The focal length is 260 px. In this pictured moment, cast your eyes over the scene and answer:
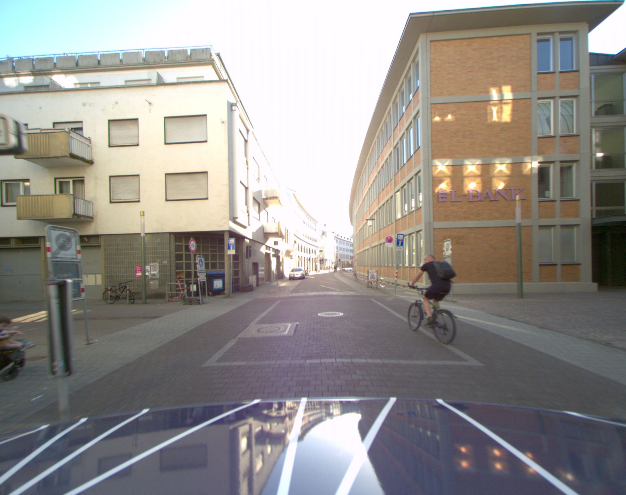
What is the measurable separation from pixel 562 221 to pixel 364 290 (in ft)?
35.2

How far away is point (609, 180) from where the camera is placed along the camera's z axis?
1670cm

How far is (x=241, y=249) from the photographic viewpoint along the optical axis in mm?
17156

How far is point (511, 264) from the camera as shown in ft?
44.9

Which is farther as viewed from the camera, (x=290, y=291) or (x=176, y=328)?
(x=290, y=291)

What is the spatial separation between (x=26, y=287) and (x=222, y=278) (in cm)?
1148

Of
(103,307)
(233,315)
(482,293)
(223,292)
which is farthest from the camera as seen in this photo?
(223,292)

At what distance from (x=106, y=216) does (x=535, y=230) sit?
22598mm

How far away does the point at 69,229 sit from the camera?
1428cm

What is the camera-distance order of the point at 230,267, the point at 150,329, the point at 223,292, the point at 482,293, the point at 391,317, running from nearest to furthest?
the point at 150,329, the point at 391,317, the point at 482,293, the point at 223,292, the point at 230,267

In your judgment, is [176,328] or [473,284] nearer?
[176,328]

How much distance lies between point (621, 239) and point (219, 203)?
2413 cm

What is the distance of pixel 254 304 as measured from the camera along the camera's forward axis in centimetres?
1218

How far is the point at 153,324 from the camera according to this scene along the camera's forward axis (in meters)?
8.20

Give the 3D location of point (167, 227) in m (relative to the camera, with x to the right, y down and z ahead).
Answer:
(-7.95, -1.06, 14.14)

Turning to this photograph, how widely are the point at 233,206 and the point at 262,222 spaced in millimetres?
7742

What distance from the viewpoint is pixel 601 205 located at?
18.2 meters

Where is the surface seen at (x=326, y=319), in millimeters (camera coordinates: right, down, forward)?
(398, 2235, 8076)

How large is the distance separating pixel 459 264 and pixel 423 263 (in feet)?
5.64

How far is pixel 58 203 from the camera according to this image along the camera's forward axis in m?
12.9

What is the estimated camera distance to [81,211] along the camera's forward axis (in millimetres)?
13663

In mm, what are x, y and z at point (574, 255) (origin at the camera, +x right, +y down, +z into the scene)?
(13189, 458, 13756)

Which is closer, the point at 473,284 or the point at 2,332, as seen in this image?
the point at 2,332
